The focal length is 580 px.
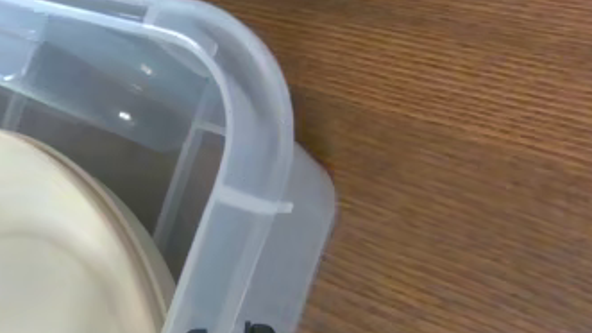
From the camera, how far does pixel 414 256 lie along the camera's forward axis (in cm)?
22.3

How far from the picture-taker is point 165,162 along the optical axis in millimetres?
253

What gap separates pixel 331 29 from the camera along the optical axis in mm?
241

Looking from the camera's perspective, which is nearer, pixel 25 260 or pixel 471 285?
pixel 471 285

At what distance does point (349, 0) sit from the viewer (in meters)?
0.240

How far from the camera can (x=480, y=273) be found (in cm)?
21.6

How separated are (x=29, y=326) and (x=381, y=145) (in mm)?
168

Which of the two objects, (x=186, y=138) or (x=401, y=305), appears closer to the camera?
(x=401, y=305)

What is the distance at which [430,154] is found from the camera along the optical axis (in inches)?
8.87

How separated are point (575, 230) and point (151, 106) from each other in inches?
6.78

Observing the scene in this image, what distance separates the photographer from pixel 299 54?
24.4cm

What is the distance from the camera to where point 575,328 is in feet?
0.678

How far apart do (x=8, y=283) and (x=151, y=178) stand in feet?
0.260

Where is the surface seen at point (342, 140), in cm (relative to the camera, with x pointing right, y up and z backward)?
(1.7, 1.0, -23.5)

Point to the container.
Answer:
[247, 95]

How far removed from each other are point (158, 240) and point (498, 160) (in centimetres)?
14.0

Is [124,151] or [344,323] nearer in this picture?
[344,323]

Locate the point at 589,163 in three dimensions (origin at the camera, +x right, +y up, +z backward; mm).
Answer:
(98, 1, -211)
